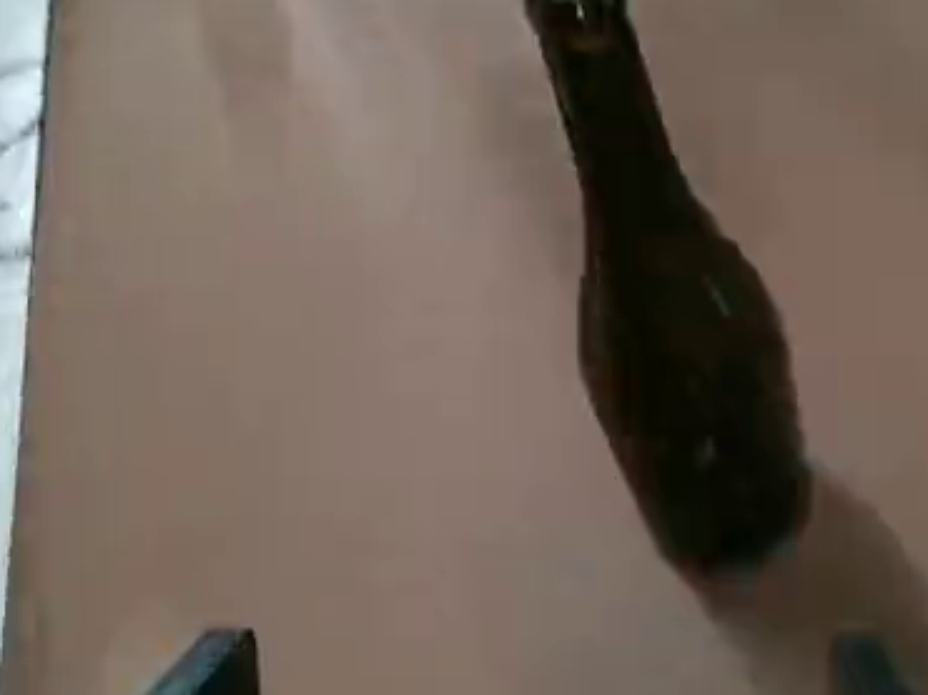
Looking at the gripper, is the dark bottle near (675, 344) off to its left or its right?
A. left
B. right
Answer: B.
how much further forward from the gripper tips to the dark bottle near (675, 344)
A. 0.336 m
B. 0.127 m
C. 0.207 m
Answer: C.
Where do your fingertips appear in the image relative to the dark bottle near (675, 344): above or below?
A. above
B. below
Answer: B.
